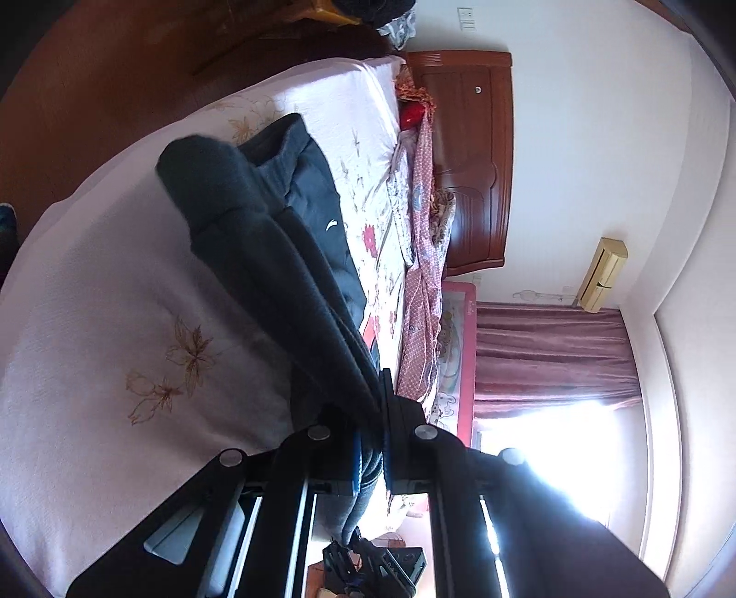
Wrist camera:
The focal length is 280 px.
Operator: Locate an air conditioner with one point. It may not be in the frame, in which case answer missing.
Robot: (x=603, y=280)
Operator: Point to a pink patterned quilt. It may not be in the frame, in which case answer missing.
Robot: (x=422, y=285)
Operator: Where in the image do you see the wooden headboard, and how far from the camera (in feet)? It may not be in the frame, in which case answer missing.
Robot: (x=479, y=161), 5 feet
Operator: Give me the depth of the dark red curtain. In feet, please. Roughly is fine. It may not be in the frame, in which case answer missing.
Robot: 7
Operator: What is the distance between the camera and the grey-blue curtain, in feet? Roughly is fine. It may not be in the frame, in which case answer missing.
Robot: missing
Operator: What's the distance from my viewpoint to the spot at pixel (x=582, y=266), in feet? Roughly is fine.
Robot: 7
